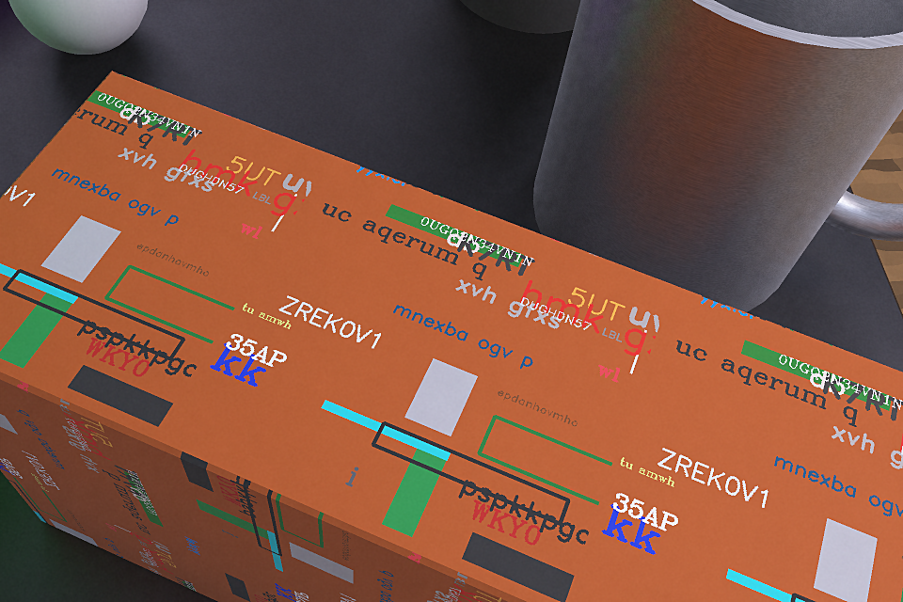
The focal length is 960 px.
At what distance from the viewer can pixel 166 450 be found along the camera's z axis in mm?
138

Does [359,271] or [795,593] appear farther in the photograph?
[359,271]

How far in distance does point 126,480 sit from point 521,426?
0.221 ft

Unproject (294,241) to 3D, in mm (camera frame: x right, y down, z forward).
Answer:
(-26, -10, 158)

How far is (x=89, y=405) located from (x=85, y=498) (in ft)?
0.17

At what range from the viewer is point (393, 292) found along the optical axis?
0.15 metres

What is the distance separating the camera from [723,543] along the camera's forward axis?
0.14 metres

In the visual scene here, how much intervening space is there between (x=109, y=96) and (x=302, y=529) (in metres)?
0.09

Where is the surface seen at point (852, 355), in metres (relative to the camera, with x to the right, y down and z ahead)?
(0.066, 0.009, 0.156)

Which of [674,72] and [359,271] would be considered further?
[674,72]

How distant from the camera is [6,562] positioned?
21.2 cm

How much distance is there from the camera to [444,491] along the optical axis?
0.14m

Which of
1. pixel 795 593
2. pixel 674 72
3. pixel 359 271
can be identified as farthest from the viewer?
pixel 674 72

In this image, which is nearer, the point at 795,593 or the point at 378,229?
the point at 795,593

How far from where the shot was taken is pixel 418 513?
0.14 m

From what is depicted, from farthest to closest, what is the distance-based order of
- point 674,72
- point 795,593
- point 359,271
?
point 674,72 → point 359,271 → point 795,593

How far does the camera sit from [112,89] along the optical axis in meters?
0.17

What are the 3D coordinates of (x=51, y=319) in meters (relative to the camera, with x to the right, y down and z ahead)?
(-0.061, 0.003, 0.147)

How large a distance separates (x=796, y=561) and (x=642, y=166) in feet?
0.35

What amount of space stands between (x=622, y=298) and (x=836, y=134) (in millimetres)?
74

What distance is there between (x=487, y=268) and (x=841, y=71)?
0.08 metres

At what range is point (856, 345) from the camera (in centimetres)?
26.3

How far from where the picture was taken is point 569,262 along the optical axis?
0.528 ft
